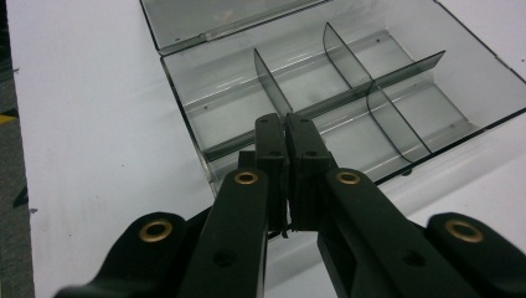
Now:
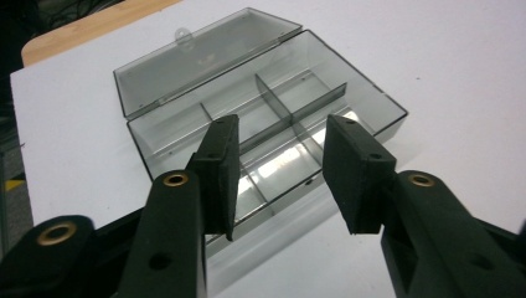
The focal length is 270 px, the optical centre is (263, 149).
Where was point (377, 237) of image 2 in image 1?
hidden
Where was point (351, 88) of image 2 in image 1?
[448, 59]
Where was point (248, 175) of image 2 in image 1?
hidden
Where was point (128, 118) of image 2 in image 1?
[161, 52]
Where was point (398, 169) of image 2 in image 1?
[493, 170]
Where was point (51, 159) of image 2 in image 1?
[52, 93]
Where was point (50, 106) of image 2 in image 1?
[54, 26]
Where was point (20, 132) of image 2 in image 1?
[13, 55]
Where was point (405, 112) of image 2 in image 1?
out of view
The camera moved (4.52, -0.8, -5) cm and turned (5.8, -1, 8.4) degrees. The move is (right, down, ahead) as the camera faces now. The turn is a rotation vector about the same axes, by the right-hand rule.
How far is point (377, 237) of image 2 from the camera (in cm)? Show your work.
Match in image 1: hidden, so can't triangulate
Estimated depth: about 19.9 cm
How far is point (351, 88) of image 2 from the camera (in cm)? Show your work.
Match in image 1: (448, 59)
Lens distortion: small
Without the rotation = (448, 59) rotated by (-5.8, 1, -8.4) degrees = (436, 62)
Parallax in x = 436 - 351 = 85 px
Pixels from centre = 436 - 263 = 173 px
Depth = (focal length * move right - pixels from centre * move ahead) / parallax = (270 * 4.52 - 173 * (-5)) / 85 = (1220.4 - (-865)) / 85 = 2085.4 / 85 = 24.5 cm
